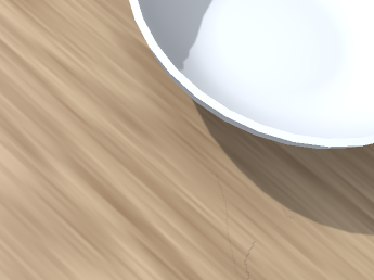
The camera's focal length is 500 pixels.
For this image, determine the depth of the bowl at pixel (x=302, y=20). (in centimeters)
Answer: 23.2
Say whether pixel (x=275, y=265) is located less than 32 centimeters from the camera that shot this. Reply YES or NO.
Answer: YES
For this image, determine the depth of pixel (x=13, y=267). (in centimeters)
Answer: 16.7
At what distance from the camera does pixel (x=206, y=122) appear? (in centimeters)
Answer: 20.4
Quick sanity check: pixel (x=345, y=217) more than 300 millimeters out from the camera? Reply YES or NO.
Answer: NO
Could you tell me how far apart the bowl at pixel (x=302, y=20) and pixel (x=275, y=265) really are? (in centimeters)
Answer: 11.5
